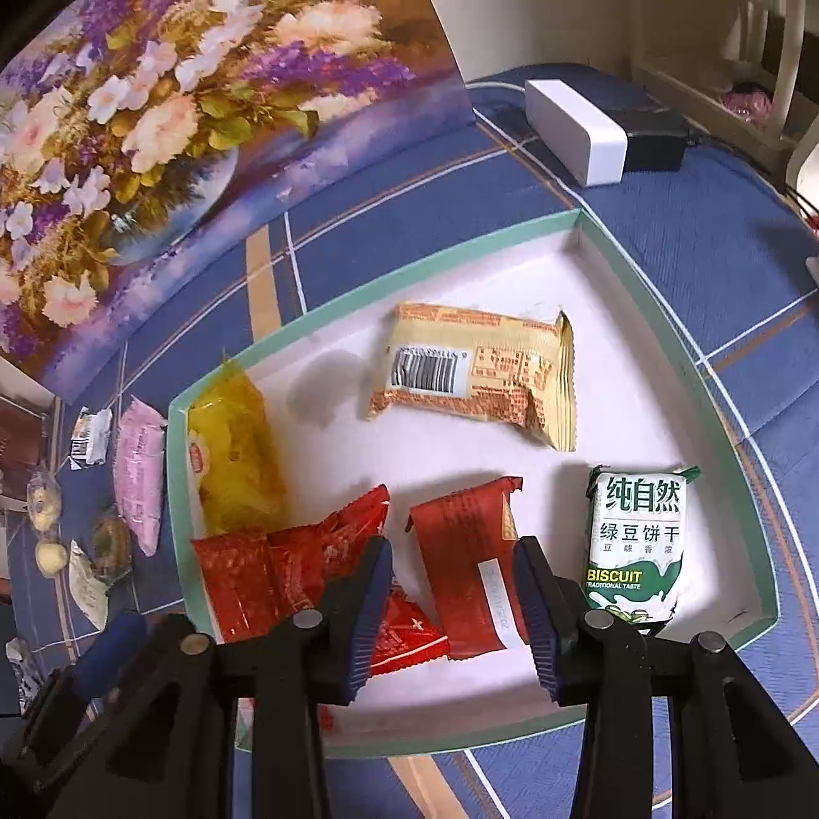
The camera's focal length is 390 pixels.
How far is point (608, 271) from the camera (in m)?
0.183
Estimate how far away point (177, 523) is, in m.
0.196
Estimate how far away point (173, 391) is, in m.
0.266
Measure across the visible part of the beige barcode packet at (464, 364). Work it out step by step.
True size ≈ 8.8 cm
Endpoints: (383, 351), (574, 383)
Size in the image = √((574 - 383)² + (383 - 351)²) = 194 px
